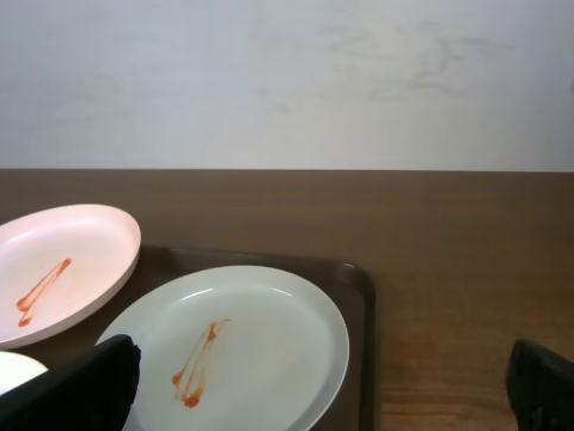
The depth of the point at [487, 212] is 48cm.
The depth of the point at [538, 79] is 53cm.
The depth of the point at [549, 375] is 7cm.
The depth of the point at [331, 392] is 26cm.
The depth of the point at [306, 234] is 46cm.
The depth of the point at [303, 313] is 33cm.
